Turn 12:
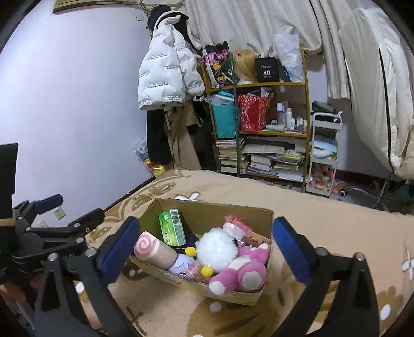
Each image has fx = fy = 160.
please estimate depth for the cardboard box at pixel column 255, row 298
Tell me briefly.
Depth: 15.6 centimeters.
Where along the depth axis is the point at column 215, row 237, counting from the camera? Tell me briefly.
About 20.8 centimeters from the camera.
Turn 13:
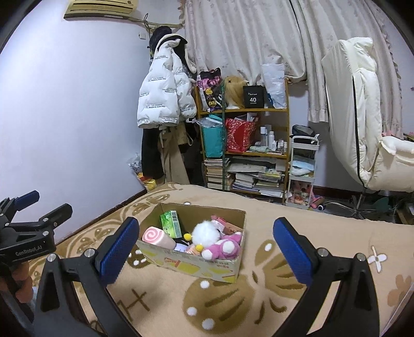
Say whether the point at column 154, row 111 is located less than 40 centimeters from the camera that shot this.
No.
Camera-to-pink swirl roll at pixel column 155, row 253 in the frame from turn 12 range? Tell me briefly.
I'd estimate 22.5 centimeters.
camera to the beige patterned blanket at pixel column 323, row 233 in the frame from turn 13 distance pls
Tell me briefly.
36.7 centimeters or so.
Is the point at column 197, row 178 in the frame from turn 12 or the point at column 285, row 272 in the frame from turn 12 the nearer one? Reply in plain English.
the point at column 285, row 272 in the frame from turn 12
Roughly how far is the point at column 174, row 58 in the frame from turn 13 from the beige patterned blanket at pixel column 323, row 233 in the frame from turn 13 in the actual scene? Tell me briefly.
I'd say 141.5 centimeters.
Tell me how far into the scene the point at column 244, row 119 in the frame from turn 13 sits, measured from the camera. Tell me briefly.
Maybe 109.3 centimeters.
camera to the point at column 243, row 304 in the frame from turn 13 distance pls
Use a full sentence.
The point at column 243, row 304 in the frame from turn 13 sits about 24.2 centimeters away.
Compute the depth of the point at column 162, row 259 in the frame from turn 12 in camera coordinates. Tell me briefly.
Around 23.0 centimeters.
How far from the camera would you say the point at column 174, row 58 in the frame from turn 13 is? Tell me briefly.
I'd say 102.4 centimeters.
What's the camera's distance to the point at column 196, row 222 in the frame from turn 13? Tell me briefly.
The depth is 43.1 centimeters.
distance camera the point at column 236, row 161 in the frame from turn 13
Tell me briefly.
About 129.1 centimeters from the camera.
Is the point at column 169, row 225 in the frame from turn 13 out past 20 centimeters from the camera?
Yes.
